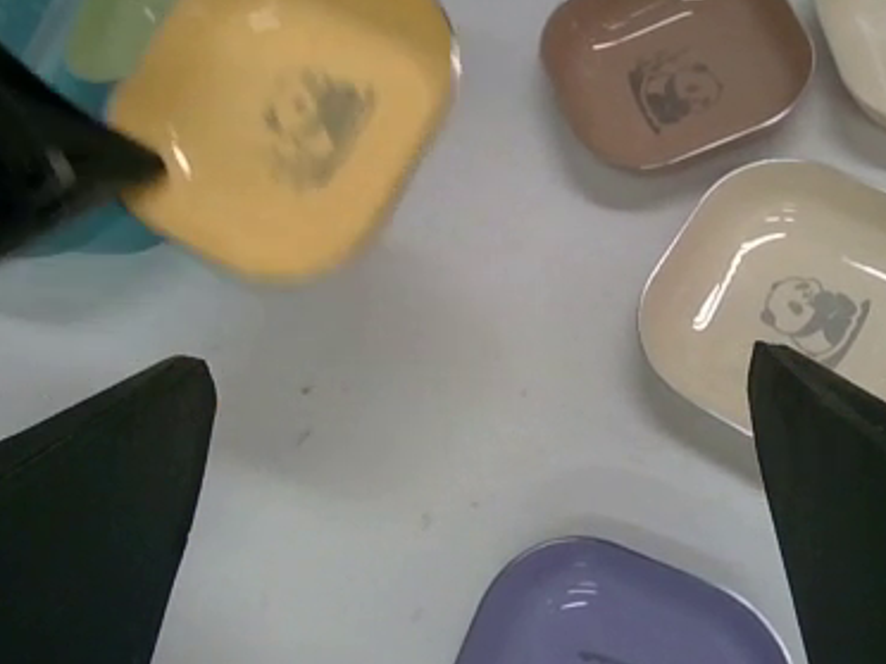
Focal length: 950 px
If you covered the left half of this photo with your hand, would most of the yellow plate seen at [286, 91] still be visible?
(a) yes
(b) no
b
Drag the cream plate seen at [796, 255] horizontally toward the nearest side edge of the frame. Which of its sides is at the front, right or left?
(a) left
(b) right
b
